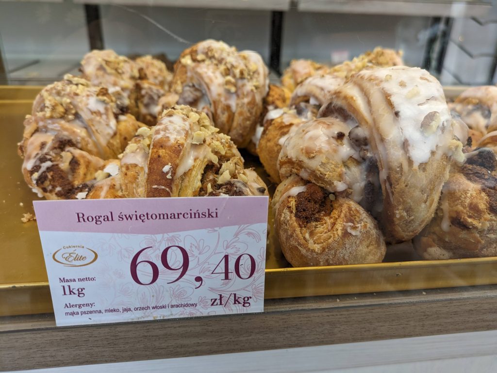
wondering how long the pink and white sign seen at column 152, row 256 is
Answer in a sentence. Measured end to end, the pink and white sign seen at column 152, row 256 is approximately 4.0 inches.
